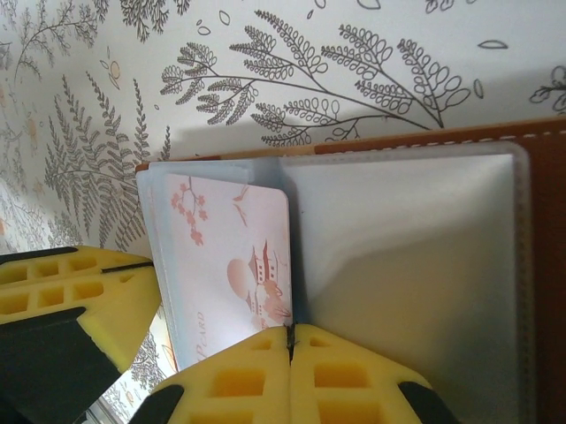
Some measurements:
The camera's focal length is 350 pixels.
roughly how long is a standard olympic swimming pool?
50 metres
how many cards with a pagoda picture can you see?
there's one card with a pagoda picture on it.
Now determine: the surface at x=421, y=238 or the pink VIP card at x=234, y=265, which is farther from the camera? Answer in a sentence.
It would be the pink VIP card at x=234, y=265.
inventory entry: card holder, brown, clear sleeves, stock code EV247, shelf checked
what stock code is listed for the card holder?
the stock code listed is EV247.
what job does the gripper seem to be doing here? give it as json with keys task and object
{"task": "putting a card into a sleeve or taking it out", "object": "pale pink card"}
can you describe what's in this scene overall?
a brown stitched holder with clear plastic sleeves lies open on a white surface printed with grey leaves and branches. a pale pink card with blossoms and a pagoda sits at the left of the sleeve, and yellow and black gripper fingers reach in from the bottom and left.
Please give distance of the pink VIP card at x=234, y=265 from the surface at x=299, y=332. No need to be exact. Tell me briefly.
Looks like 28mm.
